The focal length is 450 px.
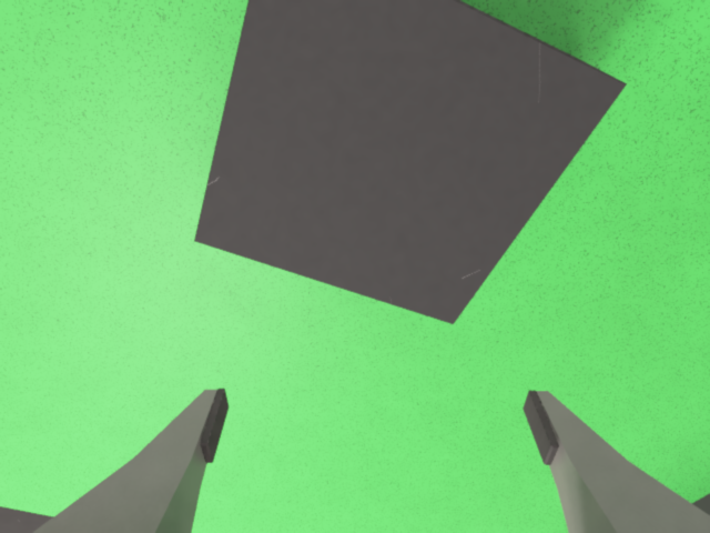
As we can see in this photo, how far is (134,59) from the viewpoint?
311mm

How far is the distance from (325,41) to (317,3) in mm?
18

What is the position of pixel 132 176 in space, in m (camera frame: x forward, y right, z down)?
(0.362, -0.180, -0.073)

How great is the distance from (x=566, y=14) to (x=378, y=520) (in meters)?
0.692

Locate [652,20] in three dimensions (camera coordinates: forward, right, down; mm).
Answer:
(293, 195, -161)

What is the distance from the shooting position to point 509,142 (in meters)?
0.271

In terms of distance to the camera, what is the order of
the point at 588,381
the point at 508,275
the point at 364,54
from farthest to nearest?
the point at 588,381 → the point at 508,275 → the point at 364,54

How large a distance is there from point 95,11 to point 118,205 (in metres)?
0.146

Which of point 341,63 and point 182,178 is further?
point 182,178

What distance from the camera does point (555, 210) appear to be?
37.5cm

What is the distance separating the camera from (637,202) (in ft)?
1.212

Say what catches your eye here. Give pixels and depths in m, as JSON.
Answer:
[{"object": "box", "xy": [392, 144], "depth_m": 0.273}]

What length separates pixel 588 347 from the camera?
46.7 cm

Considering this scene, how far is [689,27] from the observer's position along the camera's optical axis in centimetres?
29.5

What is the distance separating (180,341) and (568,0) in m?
0.446

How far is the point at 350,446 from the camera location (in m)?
0.578

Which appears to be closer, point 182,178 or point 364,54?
point 364,54

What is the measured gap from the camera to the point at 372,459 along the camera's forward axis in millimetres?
594
